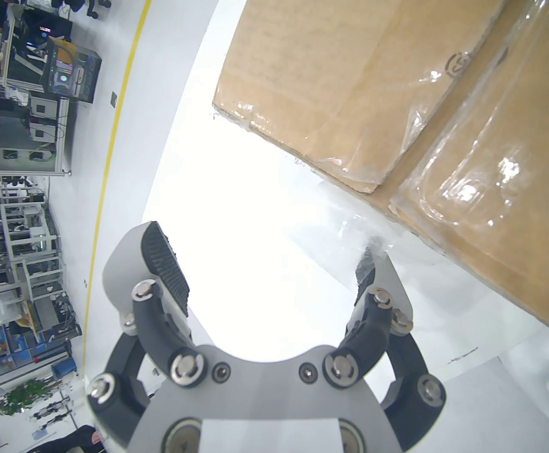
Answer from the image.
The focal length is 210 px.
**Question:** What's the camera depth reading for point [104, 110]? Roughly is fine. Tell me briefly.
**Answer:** Looks like 1.9 m.

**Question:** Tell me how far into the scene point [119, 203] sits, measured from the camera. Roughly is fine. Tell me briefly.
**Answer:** Maybe 2.0 m.

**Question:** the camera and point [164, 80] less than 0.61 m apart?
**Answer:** No

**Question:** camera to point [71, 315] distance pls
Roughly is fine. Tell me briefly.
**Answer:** Around 3.8 m.

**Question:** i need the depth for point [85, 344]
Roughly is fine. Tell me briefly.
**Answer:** It's roughly 3.6 m from the lens.

